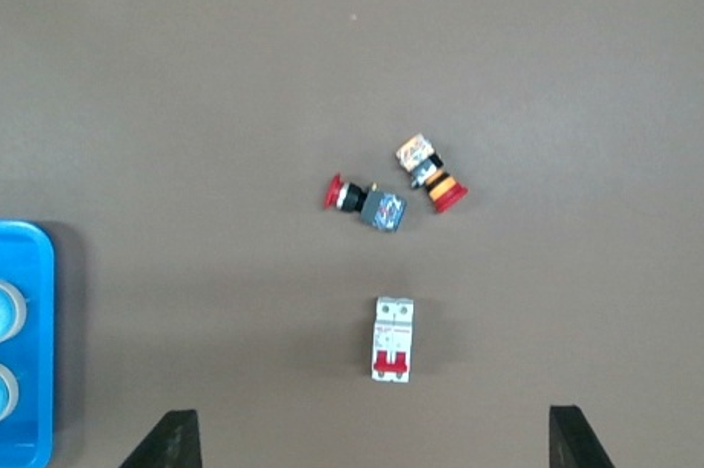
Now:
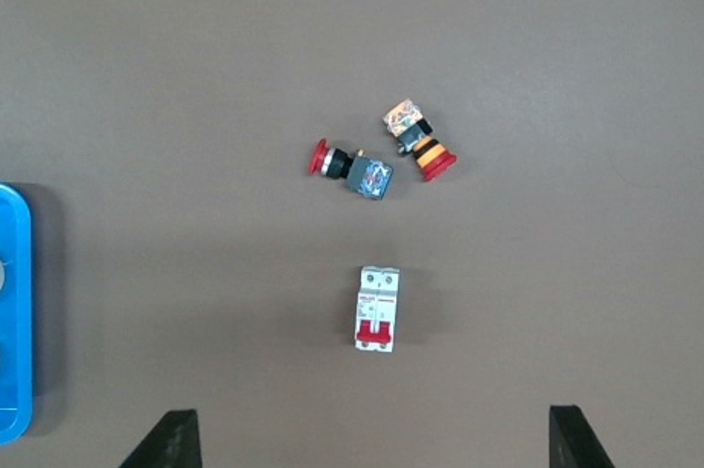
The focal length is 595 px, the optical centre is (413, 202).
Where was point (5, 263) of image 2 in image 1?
[27, 300]
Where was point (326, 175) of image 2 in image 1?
[341, 209]
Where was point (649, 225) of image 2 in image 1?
[656, 252]
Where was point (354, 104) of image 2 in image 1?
[367, 140]
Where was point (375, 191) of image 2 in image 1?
[389, 224]
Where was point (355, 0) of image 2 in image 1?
[367, 41]
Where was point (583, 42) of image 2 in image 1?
[587, 76]
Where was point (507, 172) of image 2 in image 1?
[516, 202]
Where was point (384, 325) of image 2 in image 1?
[401, 355]
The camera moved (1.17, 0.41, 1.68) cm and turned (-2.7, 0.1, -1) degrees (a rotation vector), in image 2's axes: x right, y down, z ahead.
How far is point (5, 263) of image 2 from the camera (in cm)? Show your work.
Match in image 1: (27, 300)
Lens distortion: small
With the camera's turn undone = (27, 300) rotated by (2.7, -0.1, 1) degrees = (27, 265)
Shift in x = 27 - 5 = 22 px
Pixels from centre = 27 - 413 = -386 px
Depth = (focal length * move right - pixels from centre * move ahead) / shift = (595 * 1.17 - (-386) * 1.68) / 22 = (696.15 - (-648.48)) / 22 = 1344.63 / 22 = 61.1 cm
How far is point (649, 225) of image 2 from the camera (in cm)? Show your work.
Match in image 1: (656, 252)
Lens distortion: small
With the camera's turn undone = (656, 252) rotated by (2.7, -0.1, 1) degrees = (653, 228)
Shift in x = 653 - 649 = 4 px, too small to triangulate
Estimated depth: about 59.8 cm
